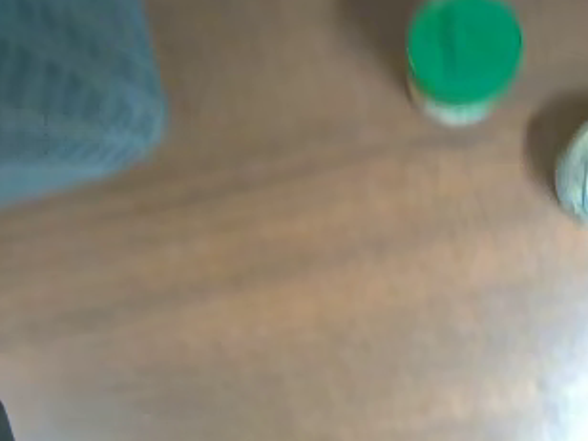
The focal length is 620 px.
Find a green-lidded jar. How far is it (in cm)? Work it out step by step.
Pixel: (464, 35)
Edge pixels: (409, 58), (520, 58)
Size in pixels = 520 − 409 = 111 px
Real size ≈ 6.4 cm
Distance from the camera = focal length × real size / size in pixels = 620 × 6.4 / 111 = 35.7 cm
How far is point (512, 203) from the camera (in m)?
0.436
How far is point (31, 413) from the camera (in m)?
0.475
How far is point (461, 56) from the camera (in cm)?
36.0
